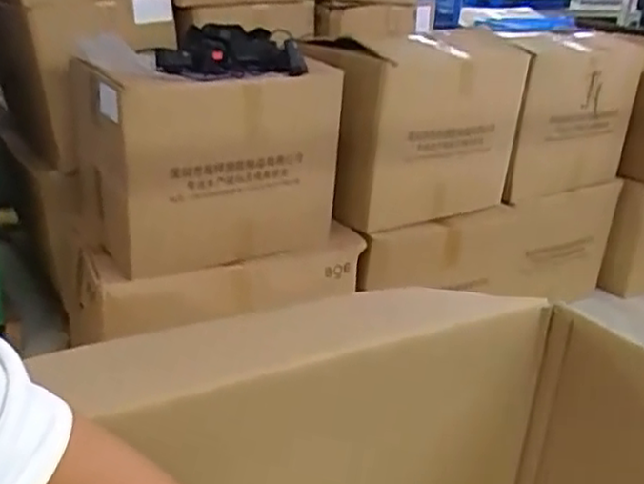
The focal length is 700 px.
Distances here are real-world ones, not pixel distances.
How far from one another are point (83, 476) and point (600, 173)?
6.431 ft

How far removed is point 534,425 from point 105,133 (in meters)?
1.022

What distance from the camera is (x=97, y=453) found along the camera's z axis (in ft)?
1.224

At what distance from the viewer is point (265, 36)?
4.757ft

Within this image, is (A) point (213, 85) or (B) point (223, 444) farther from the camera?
(A) point (213, 85)

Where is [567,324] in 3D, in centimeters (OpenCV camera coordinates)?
(21.2, 7.2, 61.8)

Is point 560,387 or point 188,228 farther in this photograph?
point 188,228

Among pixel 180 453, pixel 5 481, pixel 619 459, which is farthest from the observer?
pixel 619 459

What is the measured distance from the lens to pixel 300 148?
1485 mm

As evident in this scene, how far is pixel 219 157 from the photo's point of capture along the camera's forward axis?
1.396 metres

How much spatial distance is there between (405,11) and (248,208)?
845 millimetres

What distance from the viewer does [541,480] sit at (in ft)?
2.257

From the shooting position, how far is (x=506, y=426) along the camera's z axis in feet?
2.225

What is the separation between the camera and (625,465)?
24.50 inches

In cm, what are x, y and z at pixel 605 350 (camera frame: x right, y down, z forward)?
(24.0, 9.2, 60.5)

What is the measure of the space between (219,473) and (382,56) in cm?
114.8

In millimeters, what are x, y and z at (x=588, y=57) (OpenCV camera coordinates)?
(654, -454, 1772)

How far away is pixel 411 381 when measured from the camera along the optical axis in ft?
1.900

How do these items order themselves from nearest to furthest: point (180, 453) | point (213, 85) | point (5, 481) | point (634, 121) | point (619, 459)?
point (5, 481), point (180, 453), point (619, 459), point (213, 85), point (634, 121)

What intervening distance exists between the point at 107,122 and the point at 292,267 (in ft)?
1.635

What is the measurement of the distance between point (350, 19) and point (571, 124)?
25.69 inches

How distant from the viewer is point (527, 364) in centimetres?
65.2

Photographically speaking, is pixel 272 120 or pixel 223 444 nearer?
pixel 223 444
